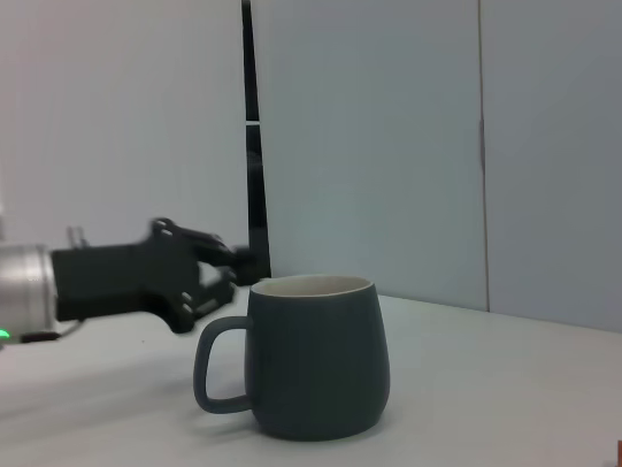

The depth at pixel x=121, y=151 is 866 mm.
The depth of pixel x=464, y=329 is 662 mm.
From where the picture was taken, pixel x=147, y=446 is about 416 mm away.
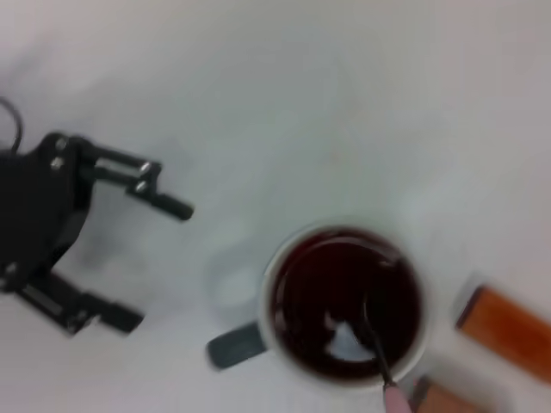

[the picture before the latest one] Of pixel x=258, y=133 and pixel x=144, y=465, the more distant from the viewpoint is pixel x=258, y=133.
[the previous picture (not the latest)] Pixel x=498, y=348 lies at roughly 593 mm from the camera.
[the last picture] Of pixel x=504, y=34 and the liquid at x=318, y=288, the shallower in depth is the liquid at x=318, y=288.
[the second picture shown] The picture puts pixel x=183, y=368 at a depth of 324 mm.
